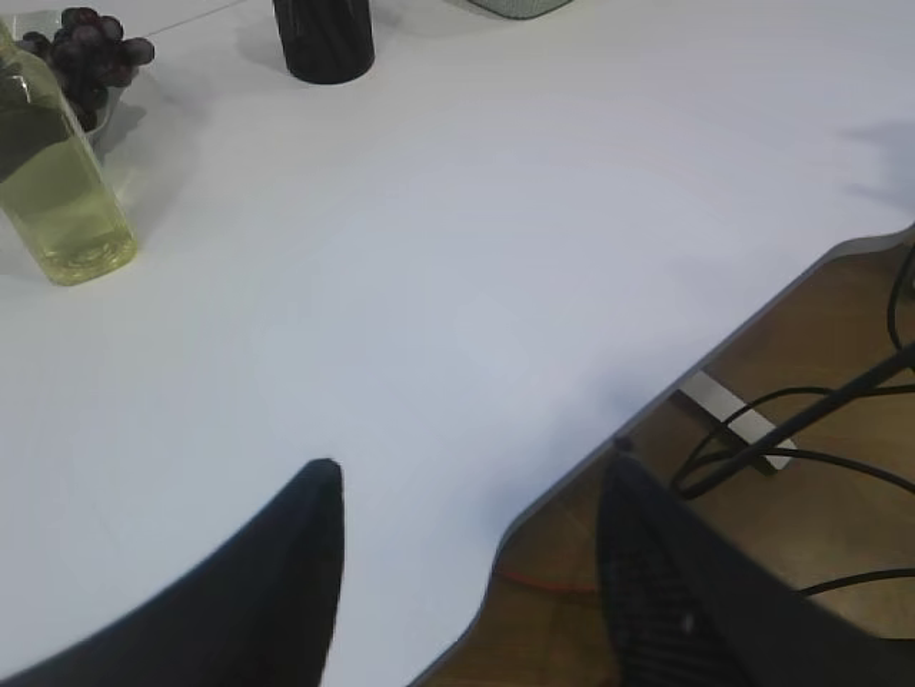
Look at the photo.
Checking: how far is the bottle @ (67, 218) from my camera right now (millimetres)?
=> 433 mm.
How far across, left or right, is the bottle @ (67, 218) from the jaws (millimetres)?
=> Left by 243 mm.
